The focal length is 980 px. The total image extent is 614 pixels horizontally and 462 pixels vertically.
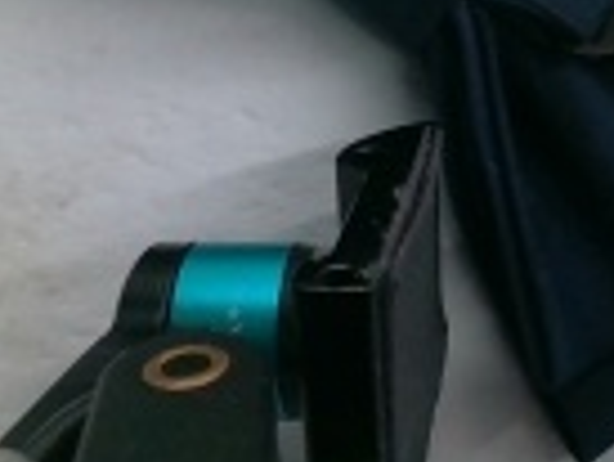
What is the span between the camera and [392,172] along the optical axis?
8.5 cm

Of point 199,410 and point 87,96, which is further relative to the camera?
point 87,96

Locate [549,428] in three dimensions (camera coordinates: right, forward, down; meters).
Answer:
(0.028, 0.110, 0.023)

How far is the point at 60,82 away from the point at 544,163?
0.053 metres

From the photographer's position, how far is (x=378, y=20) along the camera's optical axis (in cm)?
10.4

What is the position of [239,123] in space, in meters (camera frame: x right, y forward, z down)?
(-0.007, 0.114, -0.012)

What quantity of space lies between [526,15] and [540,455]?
0.049 m

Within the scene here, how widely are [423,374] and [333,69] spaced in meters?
0.047

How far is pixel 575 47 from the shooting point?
0.100m

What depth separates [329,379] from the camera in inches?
2.79

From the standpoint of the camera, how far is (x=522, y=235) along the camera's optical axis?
0.315ft

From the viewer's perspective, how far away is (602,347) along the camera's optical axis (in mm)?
96

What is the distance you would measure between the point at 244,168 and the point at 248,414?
0.052 m

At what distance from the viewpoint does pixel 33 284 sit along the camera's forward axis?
10.5 centimetres

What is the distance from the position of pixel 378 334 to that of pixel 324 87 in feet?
0.176

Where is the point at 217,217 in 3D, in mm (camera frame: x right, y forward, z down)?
(-9, 111, -2)

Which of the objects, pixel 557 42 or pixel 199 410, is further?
pixel 557 42

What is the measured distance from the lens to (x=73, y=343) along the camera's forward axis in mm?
105

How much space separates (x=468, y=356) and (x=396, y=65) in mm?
33

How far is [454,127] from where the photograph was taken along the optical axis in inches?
3.94
